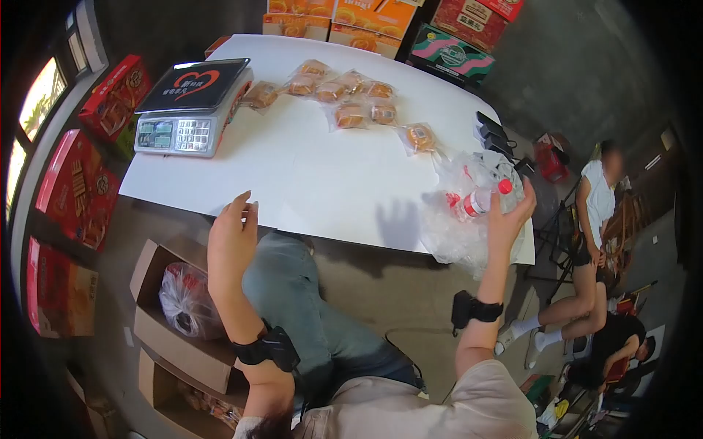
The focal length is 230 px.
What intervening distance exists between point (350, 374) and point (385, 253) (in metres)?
0.66

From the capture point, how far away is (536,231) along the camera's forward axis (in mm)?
1096

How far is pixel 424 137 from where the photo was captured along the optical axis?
599mm

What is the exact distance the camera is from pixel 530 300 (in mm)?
1069

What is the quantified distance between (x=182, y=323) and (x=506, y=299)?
5.151 feet

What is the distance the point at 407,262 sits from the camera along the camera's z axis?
0.98 metres

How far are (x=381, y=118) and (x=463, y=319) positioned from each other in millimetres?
565

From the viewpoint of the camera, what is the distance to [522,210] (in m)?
0.29

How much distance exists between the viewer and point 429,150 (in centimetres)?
64.4

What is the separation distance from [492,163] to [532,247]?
1.157ft

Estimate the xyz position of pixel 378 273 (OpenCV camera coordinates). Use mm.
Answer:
(118, 251, 926)

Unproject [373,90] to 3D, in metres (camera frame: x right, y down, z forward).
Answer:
(0.077, -0.403, 0.650)

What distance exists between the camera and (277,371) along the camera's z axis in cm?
25.2

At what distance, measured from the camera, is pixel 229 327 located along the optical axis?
238mm

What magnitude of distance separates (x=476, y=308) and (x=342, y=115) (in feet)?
1.83

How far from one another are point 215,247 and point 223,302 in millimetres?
72

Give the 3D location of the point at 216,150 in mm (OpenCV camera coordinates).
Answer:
(-352, -169, 503)

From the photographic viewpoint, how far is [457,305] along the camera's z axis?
1.135ft
